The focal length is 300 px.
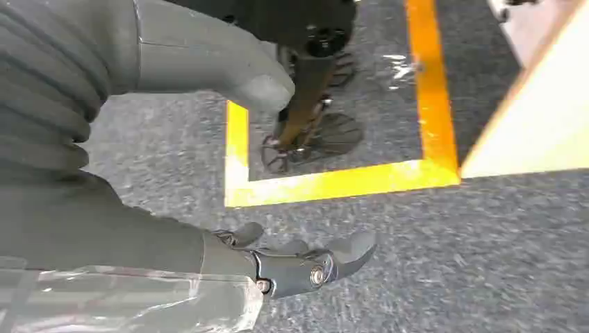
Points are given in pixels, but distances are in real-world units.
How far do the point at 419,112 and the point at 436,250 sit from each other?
29.5 centimetres

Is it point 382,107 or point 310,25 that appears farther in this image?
point 382,107

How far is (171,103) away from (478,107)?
2.680ft

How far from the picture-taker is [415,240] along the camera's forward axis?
1.978 ft

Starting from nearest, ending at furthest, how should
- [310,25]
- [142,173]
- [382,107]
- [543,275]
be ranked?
[310,25], [543,275], [382,107], [142,173]

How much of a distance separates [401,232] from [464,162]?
18.1 centimetres

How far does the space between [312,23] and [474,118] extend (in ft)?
1.559

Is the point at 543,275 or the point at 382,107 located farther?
the point at 382,107

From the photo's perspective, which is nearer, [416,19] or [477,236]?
[477,236]

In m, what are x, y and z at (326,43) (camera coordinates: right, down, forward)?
(0.037, -0.144, 0.344)

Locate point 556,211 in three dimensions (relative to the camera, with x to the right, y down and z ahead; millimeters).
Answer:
(472, 78, 537)

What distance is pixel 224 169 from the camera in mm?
795

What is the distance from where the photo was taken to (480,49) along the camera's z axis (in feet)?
2.127

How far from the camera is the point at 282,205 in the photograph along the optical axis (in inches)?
28.22

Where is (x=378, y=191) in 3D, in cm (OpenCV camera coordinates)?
(18.2, 4.8, 65.0)

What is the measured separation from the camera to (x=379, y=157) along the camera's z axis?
26.27 inches

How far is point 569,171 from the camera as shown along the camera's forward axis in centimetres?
54.6

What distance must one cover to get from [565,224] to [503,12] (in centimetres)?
41.3

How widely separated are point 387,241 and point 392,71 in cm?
39.2

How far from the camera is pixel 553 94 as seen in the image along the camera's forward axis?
28.8 cm

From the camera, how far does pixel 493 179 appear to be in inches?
22.95

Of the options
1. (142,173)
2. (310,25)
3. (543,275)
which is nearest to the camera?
(310,25)

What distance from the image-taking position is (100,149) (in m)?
0.964
